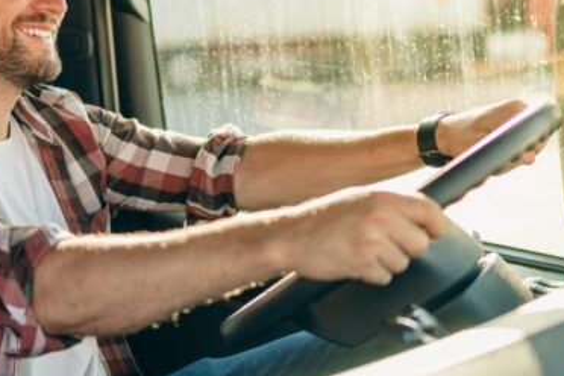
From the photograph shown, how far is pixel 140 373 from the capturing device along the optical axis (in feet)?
5.79

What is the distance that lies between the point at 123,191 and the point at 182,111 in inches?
17.8

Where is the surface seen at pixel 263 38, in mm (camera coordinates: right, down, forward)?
(-37, -296, 2114)

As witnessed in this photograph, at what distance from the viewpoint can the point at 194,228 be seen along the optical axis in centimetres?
115

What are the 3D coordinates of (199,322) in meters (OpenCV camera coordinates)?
(-0.15, 0.24, 1.88)

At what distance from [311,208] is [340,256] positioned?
0.24 feet

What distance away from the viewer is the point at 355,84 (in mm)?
1969

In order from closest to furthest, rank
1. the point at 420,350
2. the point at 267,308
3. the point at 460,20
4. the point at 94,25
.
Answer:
the point at 420,350 < the point at 267,308 < the point at 460,20 < the point at 94,25

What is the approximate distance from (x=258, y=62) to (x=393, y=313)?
1120mm

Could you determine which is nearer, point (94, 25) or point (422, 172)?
point (422, 172)

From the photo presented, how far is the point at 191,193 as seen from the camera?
1.88m

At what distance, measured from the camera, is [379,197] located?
1013 millimetres

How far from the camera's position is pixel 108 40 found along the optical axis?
7.24ft

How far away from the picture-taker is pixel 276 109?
2.12m

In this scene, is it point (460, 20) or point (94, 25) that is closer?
point (460, 20)

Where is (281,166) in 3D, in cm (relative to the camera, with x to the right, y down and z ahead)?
(0, -4, 184)

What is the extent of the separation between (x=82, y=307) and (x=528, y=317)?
0.47m

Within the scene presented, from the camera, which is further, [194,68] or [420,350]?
[194,68]

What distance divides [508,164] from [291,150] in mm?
738

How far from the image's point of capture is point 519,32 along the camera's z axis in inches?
69.0

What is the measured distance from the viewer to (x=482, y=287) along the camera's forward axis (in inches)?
45.3

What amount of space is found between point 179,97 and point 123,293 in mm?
1226

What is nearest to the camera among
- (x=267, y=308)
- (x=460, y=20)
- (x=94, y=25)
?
(x=267, y=308)
